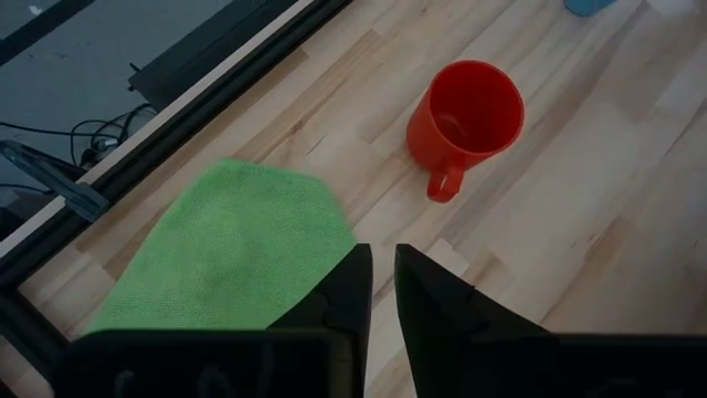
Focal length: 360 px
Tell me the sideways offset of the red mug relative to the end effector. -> right: 0.105 m
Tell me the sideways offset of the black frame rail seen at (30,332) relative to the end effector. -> left: 0.283 m
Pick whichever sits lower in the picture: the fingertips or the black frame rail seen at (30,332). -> the black frame rail seen at (30,332)
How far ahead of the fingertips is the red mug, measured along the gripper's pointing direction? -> 0.287 m
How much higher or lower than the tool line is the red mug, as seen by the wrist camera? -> up: 0.003 m
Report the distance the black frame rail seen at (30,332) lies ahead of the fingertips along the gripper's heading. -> 0.144 m
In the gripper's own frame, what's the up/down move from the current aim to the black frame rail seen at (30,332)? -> down: 0.148 m
